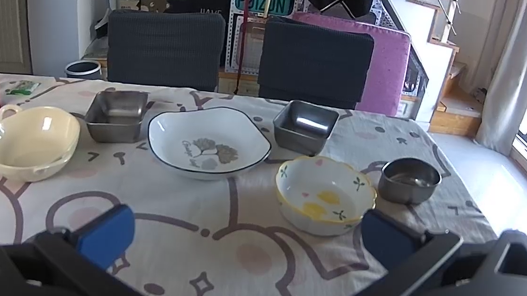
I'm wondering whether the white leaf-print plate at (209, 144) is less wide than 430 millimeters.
Yes.
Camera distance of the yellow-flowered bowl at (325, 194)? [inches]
20.5
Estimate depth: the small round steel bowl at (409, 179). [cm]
56.1
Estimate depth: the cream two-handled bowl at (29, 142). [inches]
20.4
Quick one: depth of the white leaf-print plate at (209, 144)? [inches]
24.0
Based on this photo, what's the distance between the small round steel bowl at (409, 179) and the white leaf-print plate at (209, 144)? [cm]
35.3
